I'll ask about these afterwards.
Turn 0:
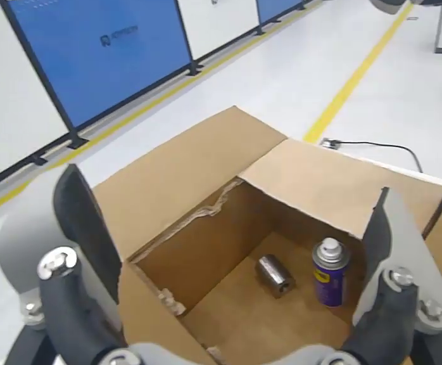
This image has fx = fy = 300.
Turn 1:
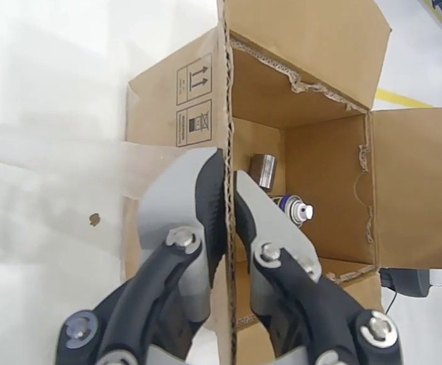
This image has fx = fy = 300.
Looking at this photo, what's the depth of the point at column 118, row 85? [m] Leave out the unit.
0.35
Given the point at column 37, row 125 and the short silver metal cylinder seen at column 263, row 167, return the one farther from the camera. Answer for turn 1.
short silver metal cylinder seen at column 263, row 167
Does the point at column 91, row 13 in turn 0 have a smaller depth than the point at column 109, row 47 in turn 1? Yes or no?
no
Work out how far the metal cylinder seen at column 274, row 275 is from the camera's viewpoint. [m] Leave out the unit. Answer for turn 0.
0.44
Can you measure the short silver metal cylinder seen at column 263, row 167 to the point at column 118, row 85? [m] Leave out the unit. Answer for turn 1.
0.20
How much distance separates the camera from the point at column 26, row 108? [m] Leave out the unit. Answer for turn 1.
0.29
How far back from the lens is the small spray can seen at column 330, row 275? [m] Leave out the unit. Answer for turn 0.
0.36
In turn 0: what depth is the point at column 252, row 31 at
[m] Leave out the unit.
3.73
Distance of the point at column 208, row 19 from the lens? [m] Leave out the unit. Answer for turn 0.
3.10
